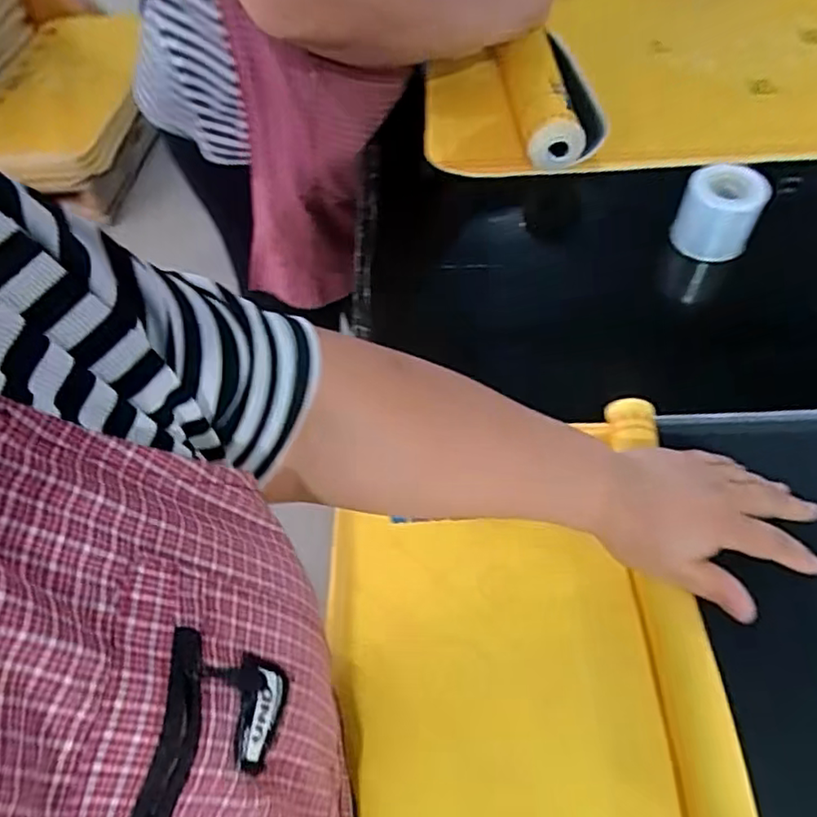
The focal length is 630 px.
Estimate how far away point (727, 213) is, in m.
0.57
